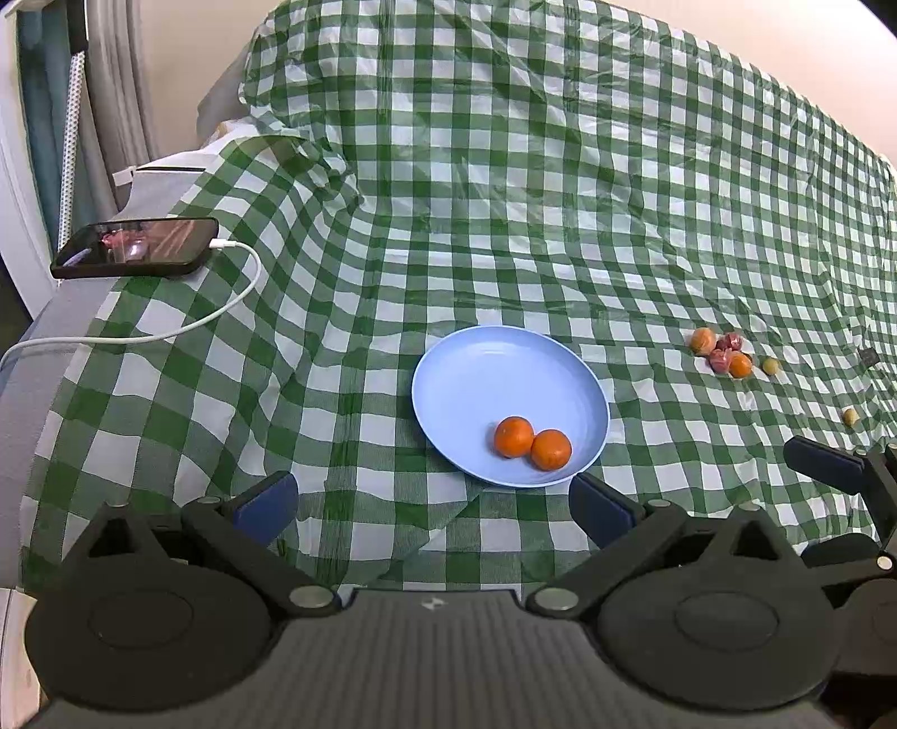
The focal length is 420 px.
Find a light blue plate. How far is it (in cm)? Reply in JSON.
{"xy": [481, 375], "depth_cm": 44.1}
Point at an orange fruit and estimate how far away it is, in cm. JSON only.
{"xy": [553, 449], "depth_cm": 36.1}
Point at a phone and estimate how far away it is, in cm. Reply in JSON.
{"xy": [157, 247], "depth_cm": 28.1}
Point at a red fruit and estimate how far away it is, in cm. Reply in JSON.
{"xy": [721, 358], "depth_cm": 48.2}
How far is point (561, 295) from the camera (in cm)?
55.0
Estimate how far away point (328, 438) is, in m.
0.371
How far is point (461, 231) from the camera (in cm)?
63.0
